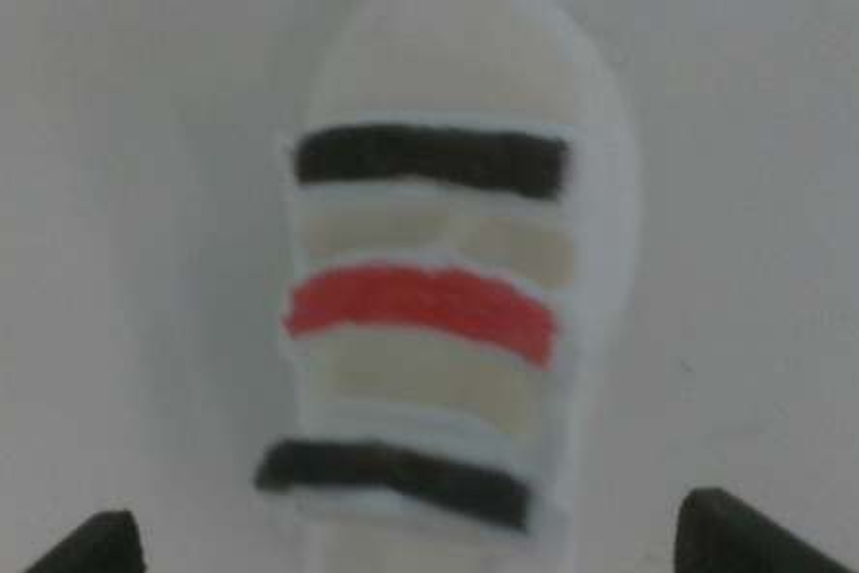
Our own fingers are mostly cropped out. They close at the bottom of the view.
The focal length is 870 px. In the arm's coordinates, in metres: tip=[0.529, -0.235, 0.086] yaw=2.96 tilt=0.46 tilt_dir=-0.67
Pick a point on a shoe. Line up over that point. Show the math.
Shoe: at (426, 349)
Spot straight below the gripper: (435, 550)
Offset right in the image: about -0.002 m
Offset up in the image: about 0.028 m
Image right, in the arm's axes = (cos(yaw), sin(yaw)) = (cos(2.96), sin(2.96)) = (-0.984, 0.181)
Image up, in the arm's axes = (-sin(yaw), cos(yaw)) = (-0.181, -0.984)
Move = offset right * image right + offset up * image up = -0.002 * (-0.984, 0.181) + 0.028 * (-0.181, -0.984) = (-0.003, -0.028) m
Target = tip + move = (0.529, -0.235) + (-0.003, -0.028) = (0.526, -0.263) m
Distance to move = sqrt((-0.003)^2 + (-0.028)^2) = 0.028 m
Already lined up (within 0.02 m)? 0.028 >= 0.02, so no
